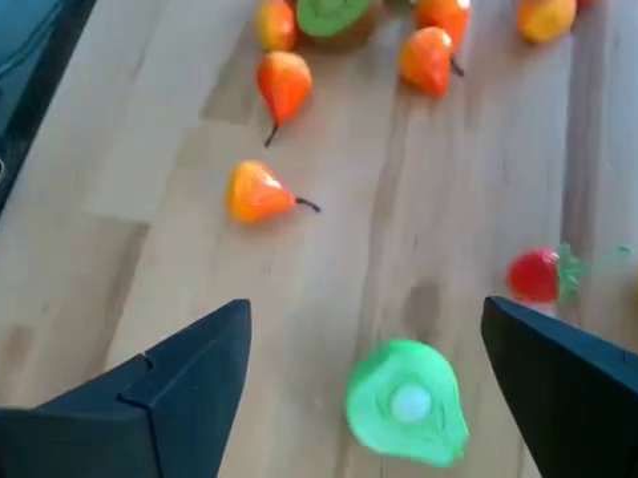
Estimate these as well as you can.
From the lens, the wooden table at column 59, row 266 is about 24.2 cm away.
Ranking the spot at column 467, row 24 and the spot at column 597, row 288 by depth, the farther comes out as the spot at column 467, row 24.
In the real scene, the spot at column 100, row 128 and the wooden table at column 59, row 266 are separated by 8.8 cm, point to point.
The spot at column 513, row 272 and the spot at column 47, row 199 sit about 26.3 cm from each other.
From where the picture was taken, the spot at column 134, row 198 is about 25.0 cm away.
The range offset of the spot at column 100, row 128 beyond the spot at column 388, row 260 is 4.4 cm.
